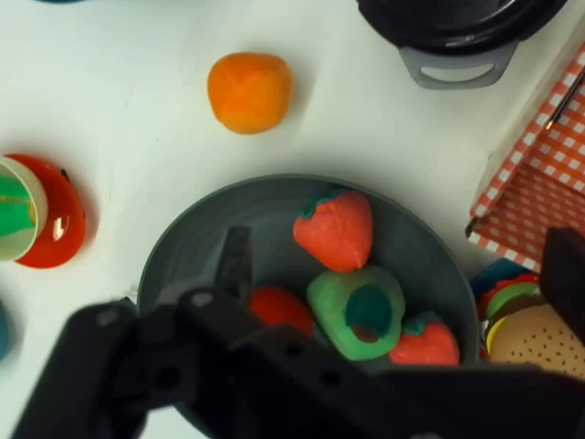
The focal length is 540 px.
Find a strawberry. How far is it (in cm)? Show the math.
Pixel: (342, 234)
Edges: (324, 202), (353, 270)
Span in pixels = sqrt((353 - 324)**2 + (270 - 202)**2) = 74 px
True span ~ 4.8 cm
Depth = focal length * true span / span in pixels = 540 * 4.8 / 74 = 35.0 cm
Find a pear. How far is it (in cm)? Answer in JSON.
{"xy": [358, 303], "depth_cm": 33.4}
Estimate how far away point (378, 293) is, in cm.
34.2
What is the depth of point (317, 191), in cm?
37.5
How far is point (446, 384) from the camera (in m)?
0.092
